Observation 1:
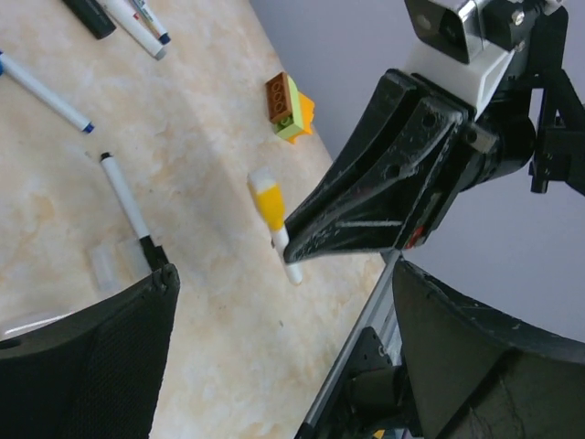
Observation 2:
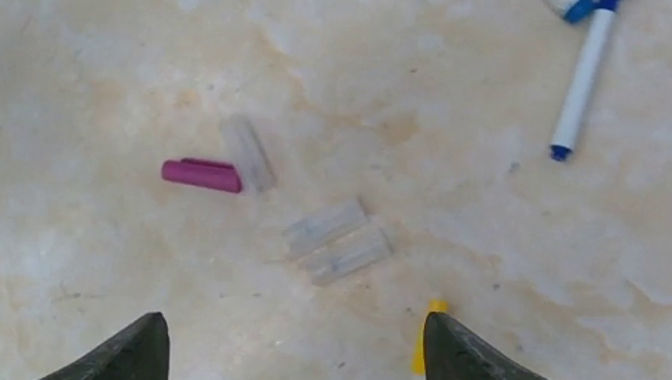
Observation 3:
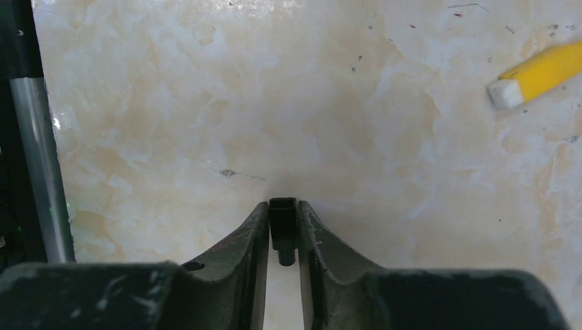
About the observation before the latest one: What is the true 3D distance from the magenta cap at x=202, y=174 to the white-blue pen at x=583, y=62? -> 19 cm
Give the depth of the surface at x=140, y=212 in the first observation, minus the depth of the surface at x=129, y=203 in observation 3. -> 15 cm
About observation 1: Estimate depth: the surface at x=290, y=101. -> 51 cm
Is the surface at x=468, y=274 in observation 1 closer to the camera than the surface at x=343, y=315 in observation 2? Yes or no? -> no
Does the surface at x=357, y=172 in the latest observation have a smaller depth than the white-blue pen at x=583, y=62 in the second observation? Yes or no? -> yes
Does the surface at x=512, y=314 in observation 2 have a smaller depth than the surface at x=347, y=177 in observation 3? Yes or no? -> no
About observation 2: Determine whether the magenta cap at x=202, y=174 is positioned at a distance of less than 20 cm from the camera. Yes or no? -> no
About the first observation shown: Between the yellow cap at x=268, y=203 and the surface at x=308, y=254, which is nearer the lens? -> the yellow cap at x=268, y=203
